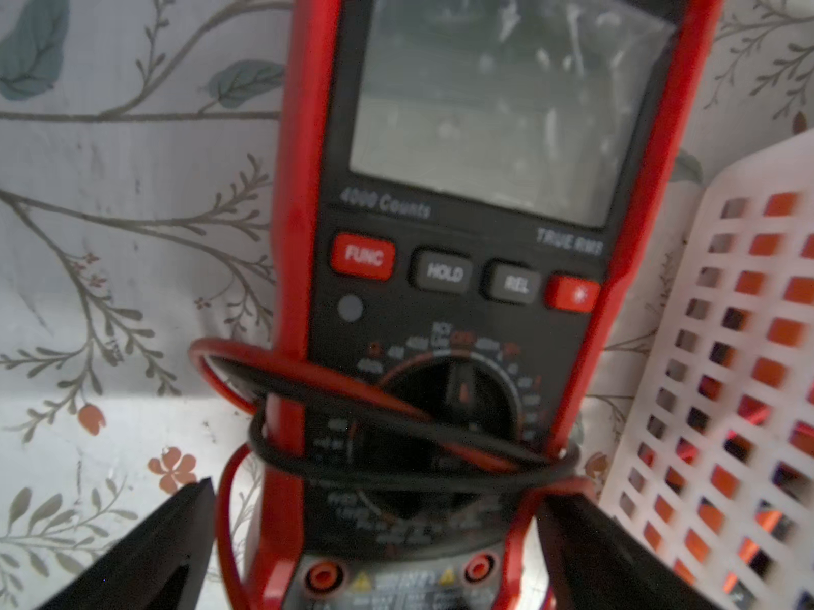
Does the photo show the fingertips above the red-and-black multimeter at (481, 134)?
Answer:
no
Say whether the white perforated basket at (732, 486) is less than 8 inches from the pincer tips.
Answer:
yes
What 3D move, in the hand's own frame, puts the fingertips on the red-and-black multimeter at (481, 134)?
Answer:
0.8 inches to the right, 3.4 inches up, 0.4 inches forward
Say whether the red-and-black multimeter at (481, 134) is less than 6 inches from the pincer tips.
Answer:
yes
